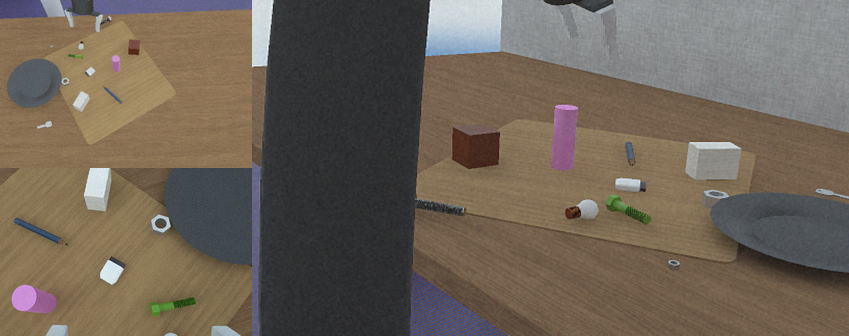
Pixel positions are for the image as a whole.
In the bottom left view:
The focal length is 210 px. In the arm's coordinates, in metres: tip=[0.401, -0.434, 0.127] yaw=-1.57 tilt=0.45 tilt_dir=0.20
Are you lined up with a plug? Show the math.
Plug: at (112, 270)
Going straight down, the gripper lands at: (128, 326)
Offset right in the image ≈ -0.021 m
Offset up in the image ≈ 0.075 m
Image right, in the arm's axes = (cos(yaw), sin(yaw)) = (cos(-1.57), sin(-1.57)) = (0.001, -1.000)
Image up, in the arm's axes = (-sin(yaw), cos(yaw)) = (1.000, 0.001)
Move = offset right × image right + offset up × image up = -0.021 × (0.001, -1.000) + 0.075 × (1.000, 0.001) = (0.075, 0.021) m
Goal = tip + move = (0.401, -0.434) + (0.075, 0.021) = (0.476, -0.413) m
Length of the move = √(0.075² + 0.021²) = 0.078 m
Lined up (within 0.02 m)? 0.078 ≥ 0.02, so no
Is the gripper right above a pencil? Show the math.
Pencil: at (39, 231)
Going straight down, the gripper lands at: (128, 326)
Offset right in the image ≈ -0.132 m
Offset up in the image ≈ 0.139 m
Image right, in the arm's axes = (cos(yaw), sin(yaw)) = (cos(-1.57), sin(-1.57)) = (0.001, -1.000)
Image up, in the arm's axes = (-sin(yaw), cos(yaw)) = (1.000, 0.001)
Move = offset right × image right + offset up × image up = -0.132 × (0.001, -1.000) + 0.139 × (1.000, 0.001) = (0.139, 0.132) m
Goal = tip + move = (0.401, -0.434) + (0.139, 0.132) = (0.540, -0.302) m
Length of the move = √(0.139² + 0.132²) = 0.192 m
Lined up (within 0.02 m)? 0.192 ≥ 0.02, so no
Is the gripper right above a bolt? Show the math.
Bolt: at (170, 305)
Going straight down, the gripper lands at: (128, 326)
Offset right in the image ≈ 0.055 m
Offset up in the image ≈ 0.026 m
Image right, in the arm's axes = (cos(yaw), sin(yaw)) = (cos(-1.57), sin(-1.57)) = (0.001, -1.000)
Image up, in the arm's axes = (-sin(yaw), cos(yaw)) = (1.000, 0.001)
Move = offset right × image right + offset up × image up = 0.055 × (0.001, -1.000) + 0.026 × (1.000, 0.001) = (0.026, -0.055) m
Goal = tip + move = (0.401, -0.434) + (0.026, -0.055) = (0.427, -0.489) m
Length of the move = √(0.026² + (-0.055)²) = 0.061 m
Lined up (within 0.02 m)? 0.061 ≥ 0.02, so no
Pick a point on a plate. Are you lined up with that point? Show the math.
Plate: at (212, 210)
Going straight down, the gripper lands at: (128, 326)
Offset right in the image ≈ 0.132 m
Offset up in the image ≈ 0.165 m
Image right, in the arm's axes = (cos(yaw), sin(yaw)) = (cos(-1.57), sin(-1.57)) = (0.001, -1.000)
Image up, in the arm's axes = (-sin(yaw), cos(yaw)) = (1.000, 0.001)
Move = offset right × image right + offset up × image up = 0.132 × (0.001, -1.000) + 0.165 × (1.000, 0.001) = (0.165, -0.132) m
Goal = tip + move = (0.401, -0.434) + (0.165, -0.132) = (0.566, -0.566) m
Length of the move = √(0.165² + (-0.132)²) = 0.211 m
Lined up (within 0.02 m)? 0.211 ≥ 0.02, so no
